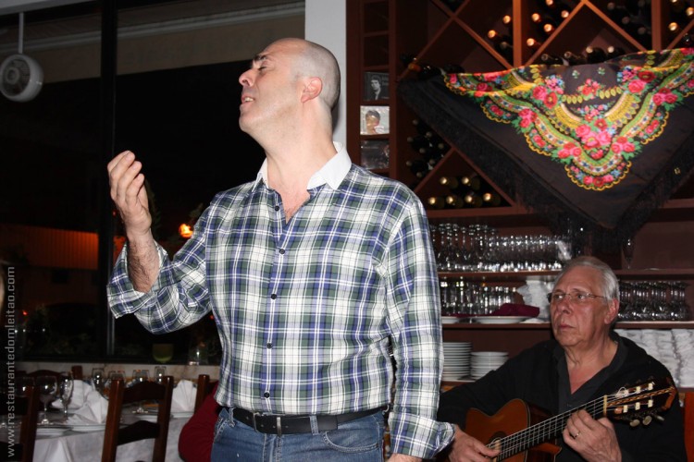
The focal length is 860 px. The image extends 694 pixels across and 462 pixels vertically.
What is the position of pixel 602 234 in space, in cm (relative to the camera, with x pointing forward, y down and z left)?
(368, 1, -110)

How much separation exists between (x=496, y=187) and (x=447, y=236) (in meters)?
0.32

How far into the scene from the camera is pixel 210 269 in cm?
172

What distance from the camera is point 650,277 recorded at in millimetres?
3777

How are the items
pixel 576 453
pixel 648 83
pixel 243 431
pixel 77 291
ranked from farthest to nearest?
pixel 77 291
pixel 648 83
pixel 576 453
pixel 243 431

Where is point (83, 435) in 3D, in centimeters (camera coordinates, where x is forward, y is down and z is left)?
(320, 76, 98)

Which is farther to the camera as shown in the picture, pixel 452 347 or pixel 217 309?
pixel 452 347

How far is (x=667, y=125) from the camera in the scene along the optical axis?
142 inches

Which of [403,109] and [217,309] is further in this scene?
[403,109]

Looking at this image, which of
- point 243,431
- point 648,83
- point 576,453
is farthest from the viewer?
point 648,83

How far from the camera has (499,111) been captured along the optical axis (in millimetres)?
3918

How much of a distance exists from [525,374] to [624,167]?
1186mm

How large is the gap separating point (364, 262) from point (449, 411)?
157 centimetres

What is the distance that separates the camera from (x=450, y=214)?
3965mm

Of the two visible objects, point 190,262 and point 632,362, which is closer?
point 190,262

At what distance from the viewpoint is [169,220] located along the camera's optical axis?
5.50 m

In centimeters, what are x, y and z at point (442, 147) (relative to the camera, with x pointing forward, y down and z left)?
(416, -41, -46)

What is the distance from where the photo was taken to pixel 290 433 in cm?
155

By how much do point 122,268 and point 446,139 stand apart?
2.53 m

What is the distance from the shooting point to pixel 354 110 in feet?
13.7

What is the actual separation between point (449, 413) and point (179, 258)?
61.7 inches

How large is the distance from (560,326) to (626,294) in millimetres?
934

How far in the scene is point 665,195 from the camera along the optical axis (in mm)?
3586
